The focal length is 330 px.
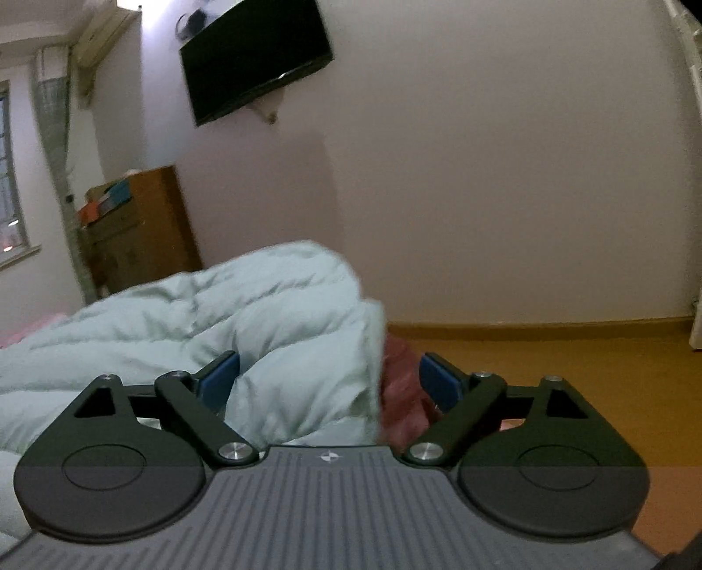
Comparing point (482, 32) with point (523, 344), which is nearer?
point (482, 32)

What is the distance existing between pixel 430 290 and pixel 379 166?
17.20 inches

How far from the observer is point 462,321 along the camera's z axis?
1074 millimetres

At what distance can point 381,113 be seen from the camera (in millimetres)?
865

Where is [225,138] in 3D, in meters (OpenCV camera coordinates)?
(-0.511, -0.625, 1.132)

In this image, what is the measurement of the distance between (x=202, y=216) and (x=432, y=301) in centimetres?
108.4

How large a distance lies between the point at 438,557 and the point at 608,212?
102.5 cm

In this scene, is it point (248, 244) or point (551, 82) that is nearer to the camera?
point (551, 82)

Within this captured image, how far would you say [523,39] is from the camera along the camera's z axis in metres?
0.591

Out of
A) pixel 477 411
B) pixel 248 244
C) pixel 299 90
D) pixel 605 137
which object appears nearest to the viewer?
pixel 477 411

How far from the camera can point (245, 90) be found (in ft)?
2.986

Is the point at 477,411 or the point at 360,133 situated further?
the point at 360,133

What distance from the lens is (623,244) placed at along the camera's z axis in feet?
2.345

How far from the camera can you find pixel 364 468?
0.055 meters

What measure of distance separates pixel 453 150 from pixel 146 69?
158.3 cm

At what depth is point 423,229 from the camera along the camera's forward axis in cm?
98.9

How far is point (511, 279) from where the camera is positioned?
93.7cm

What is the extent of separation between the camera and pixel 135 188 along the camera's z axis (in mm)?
1161

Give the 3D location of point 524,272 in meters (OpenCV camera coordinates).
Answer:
(0.530, -0.068, 0.909)

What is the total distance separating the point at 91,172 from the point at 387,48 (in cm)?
215.8

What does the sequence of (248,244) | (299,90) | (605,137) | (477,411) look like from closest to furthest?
(477,411)
(605,137)
(299,90)
(248,244)

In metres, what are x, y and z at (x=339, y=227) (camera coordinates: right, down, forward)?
(-0.046, -0.231, 1.108)

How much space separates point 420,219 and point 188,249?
1.110 metres
